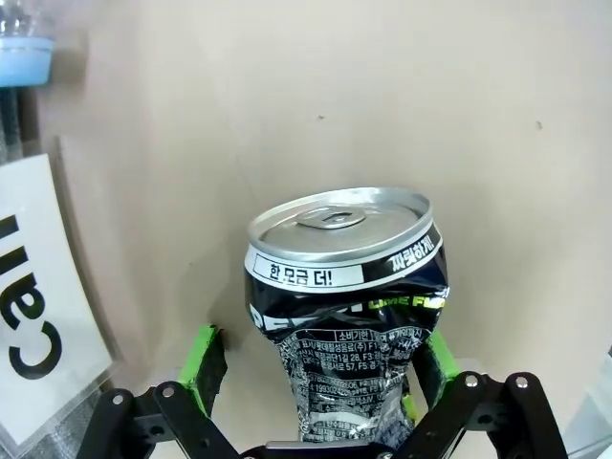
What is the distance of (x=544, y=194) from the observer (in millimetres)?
121

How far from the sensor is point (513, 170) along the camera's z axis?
0.118 metres

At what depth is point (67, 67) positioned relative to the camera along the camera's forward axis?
110 millimetres

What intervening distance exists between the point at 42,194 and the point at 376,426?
0.156m

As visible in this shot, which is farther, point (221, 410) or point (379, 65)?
point (221, 410)

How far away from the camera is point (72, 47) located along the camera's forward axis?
0.107 metres

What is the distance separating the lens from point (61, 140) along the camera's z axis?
122mm

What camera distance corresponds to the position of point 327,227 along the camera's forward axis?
97 mm

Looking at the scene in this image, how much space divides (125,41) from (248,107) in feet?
0.192

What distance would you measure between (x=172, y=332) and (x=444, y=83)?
0.157 metres

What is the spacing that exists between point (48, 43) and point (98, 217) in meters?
0.078

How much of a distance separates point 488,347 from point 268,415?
12.0 cm

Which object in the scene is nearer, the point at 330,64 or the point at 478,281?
the point at 330,64

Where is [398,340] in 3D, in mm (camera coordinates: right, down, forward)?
(26, 29, 92)

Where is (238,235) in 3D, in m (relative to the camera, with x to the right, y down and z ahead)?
(-0.026, 0.000, 0.134)

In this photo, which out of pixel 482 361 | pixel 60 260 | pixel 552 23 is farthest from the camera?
pixel 482 361

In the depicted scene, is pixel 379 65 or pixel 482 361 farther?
pixel 482 361

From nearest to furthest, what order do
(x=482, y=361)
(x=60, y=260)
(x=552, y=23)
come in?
(x=552, y=23)
(x=60, y=260)
(x=482, y=361)

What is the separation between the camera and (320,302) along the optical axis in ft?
0.292

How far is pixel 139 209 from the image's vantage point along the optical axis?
13.2cm

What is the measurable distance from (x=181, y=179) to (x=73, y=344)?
0.094 m

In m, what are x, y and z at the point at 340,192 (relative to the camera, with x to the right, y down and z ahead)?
(0.012, -0.015, 0.120)

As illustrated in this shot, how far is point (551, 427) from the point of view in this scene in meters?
0.064
